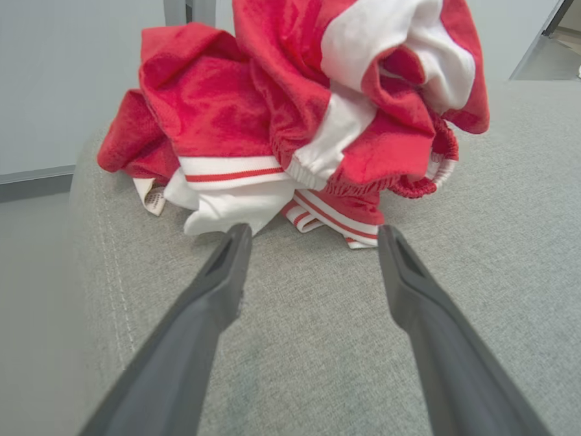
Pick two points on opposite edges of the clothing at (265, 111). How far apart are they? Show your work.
True span ≈ 21.9 cm
Opposite edges: (118, 111), (488, 111)
Span in the image = 488 − 118 = 370 px
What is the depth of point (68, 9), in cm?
43.0
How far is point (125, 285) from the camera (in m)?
0.19
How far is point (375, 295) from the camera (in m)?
0.19
